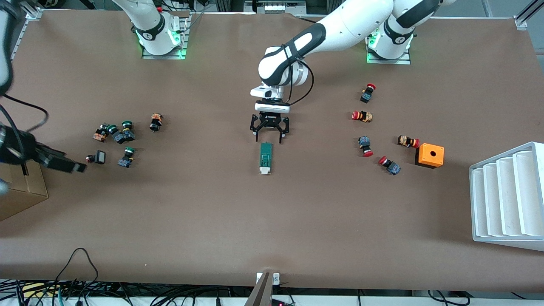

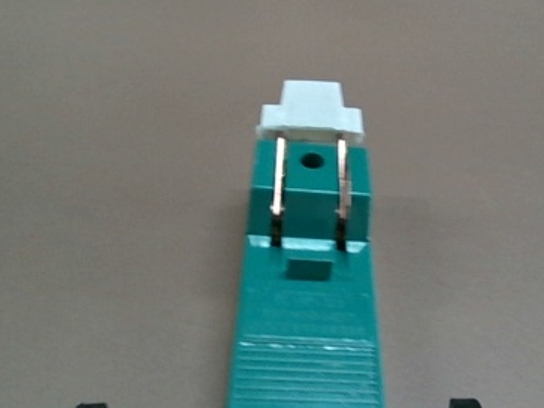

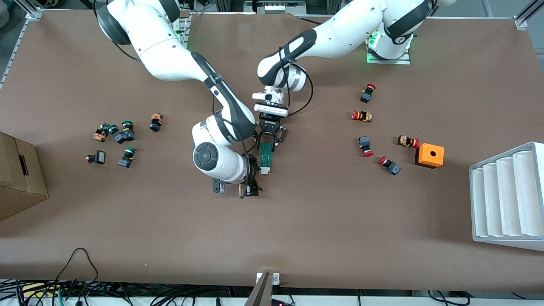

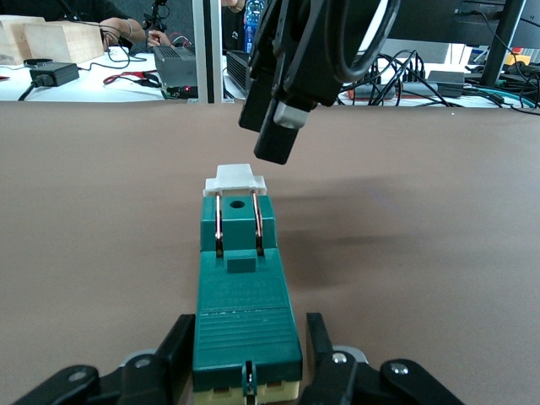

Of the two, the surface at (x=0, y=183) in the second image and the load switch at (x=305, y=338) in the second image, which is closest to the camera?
The load switch at (x=305, y=338) in the second image.

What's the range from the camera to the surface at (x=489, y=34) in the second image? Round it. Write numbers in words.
Thirty-eight centimetres.

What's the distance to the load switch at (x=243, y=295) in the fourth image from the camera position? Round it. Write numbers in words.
Fifteen centimetres.

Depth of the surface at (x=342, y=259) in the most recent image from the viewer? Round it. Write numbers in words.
Twenty-two centimetres.

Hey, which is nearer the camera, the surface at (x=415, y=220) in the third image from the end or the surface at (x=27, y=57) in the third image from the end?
The surface at (x=415, y=220) in the third image from the end.

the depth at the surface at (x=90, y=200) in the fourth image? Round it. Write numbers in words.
Twenty-seven centimetres.

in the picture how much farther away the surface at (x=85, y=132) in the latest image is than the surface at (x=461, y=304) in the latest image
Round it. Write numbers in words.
Twenty-two centimetres.

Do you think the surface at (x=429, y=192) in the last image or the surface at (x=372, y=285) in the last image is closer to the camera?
The surface at (x=372, y=285) in the last image.

